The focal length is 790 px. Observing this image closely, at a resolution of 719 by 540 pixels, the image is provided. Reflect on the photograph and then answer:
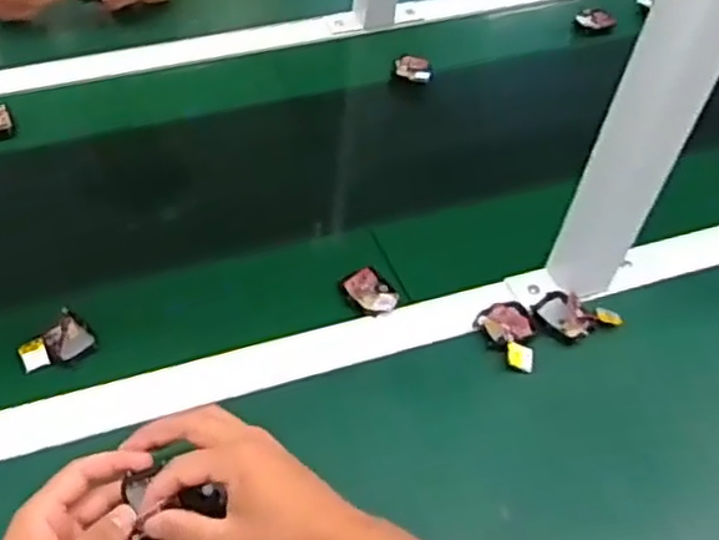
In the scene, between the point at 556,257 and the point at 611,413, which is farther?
the point at 556,257

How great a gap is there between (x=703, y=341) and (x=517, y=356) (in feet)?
0.50

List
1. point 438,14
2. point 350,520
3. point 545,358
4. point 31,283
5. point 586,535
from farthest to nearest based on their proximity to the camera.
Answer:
point 438,14 → point 31,283 → point 545,358 → point 586,535 → point 350,520

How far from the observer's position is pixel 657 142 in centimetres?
57.3

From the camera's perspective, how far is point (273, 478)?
45.7 cm

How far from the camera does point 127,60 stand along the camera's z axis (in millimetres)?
842

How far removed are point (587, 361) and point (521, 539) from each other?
5.92 inches

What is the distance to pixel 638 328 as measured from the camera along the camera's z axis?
2.167 feet

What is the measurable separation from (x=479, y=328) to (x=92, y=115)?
17.92 inches

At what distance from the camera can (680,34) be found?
1.710ft

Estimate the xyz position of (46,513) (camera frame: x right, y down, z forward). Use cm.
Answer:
(-18.3, 14.3, 44.9)

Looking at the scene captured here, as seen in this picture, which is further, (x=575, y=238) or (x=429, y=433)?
(x=575, y=238)

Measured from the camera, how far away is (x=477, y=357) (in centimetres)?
62.0

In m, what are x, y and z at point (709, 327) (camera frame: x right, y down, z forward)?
(0.278, 0.046, 0.671)

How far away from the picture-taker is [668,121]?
1.841ft

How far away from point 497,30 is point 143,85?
0.45 m

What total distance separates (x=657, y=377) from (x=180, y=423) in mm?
372

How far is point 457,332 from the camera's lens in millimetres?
647

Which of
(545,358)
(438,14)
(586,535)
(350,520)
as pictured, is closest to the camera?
(350,520)

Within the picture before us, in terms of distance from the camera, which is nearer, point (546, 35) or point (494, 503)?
point (494, 503)

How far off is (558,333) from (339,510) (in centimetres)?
26.6

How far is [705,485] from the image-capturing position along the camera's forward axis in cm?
57.8

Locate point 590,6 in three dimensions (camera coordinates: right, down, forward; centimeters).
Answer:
(26.2, -30.2, 94.3)
